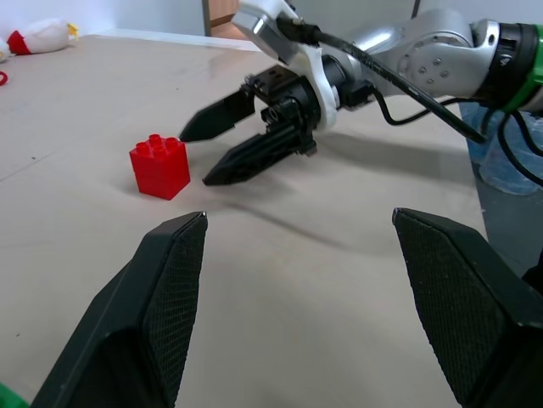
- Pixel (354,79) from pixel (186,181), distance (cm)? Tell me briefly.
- Straight-line distance, pixel (354,79) to pixel (186,181): 15.9 cm.
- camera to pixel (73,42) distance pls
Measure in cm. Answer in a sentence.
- In this image, the depth of pixel (73,42) is roughly 76.3 cm.
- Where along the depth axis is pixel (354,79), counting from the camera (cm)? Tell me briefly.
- Pixel (354,79) lies at roughly 26.3 cm from the camera.
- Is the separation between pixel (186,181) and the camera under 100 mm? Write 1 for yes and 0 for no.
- 0
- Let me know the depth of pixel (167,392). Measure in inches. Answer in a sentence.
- From where the picture was taken, pixel (167,392) is about 2.6 in away.
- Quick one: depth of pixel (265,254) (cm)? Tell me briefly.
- Pixel (265,254) has a depth from the camera of 22.0 cm.
